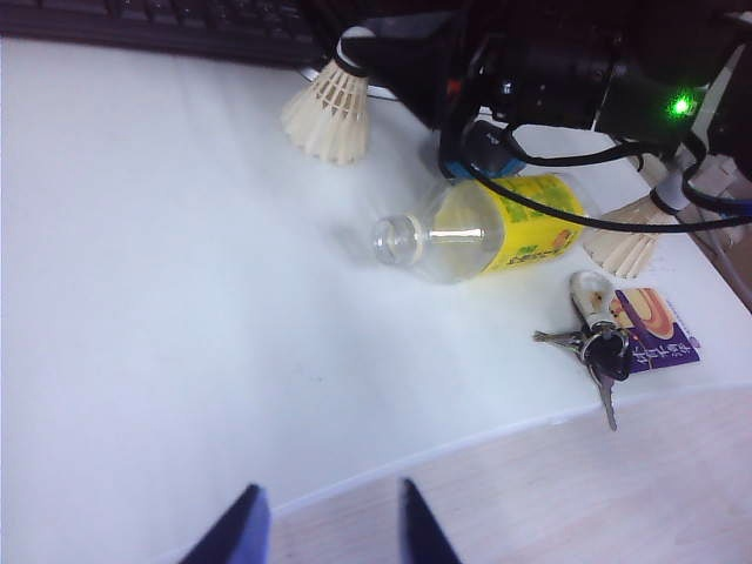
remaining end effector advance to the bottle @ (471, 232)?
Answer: Roughly 232 millimeters.
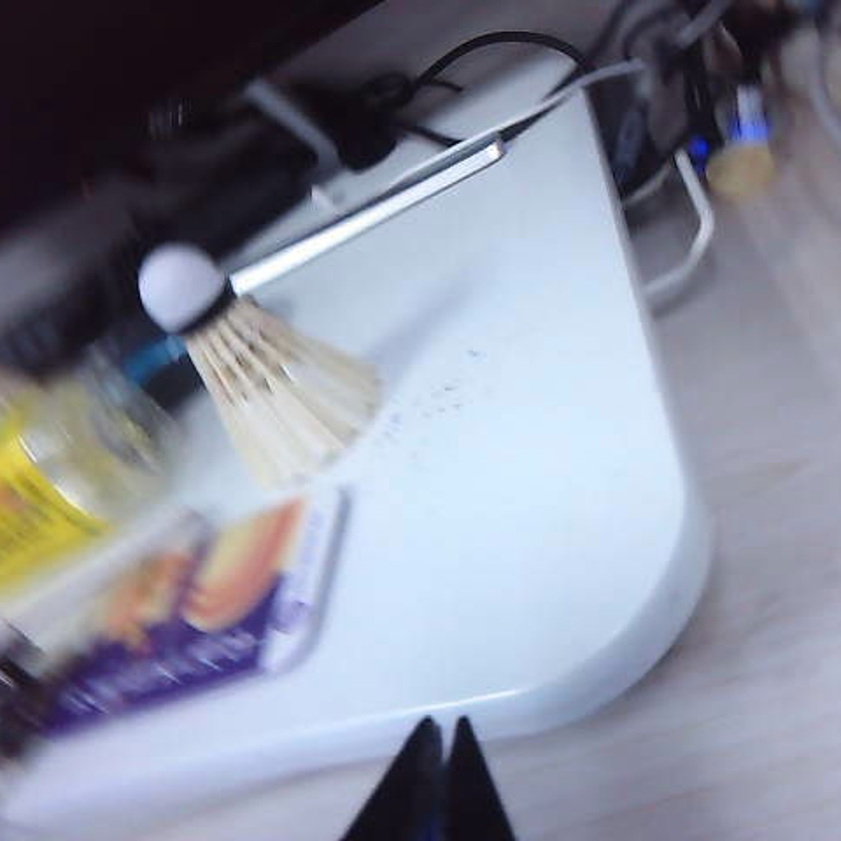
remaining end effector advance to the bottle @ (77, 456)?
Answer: Roughly 194 millimeters.
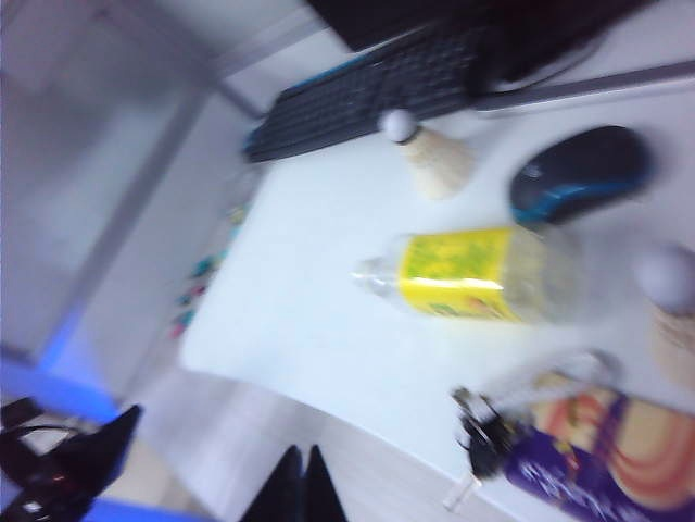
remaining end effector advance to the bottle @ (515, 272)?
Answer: Roughly 188 millimeters.
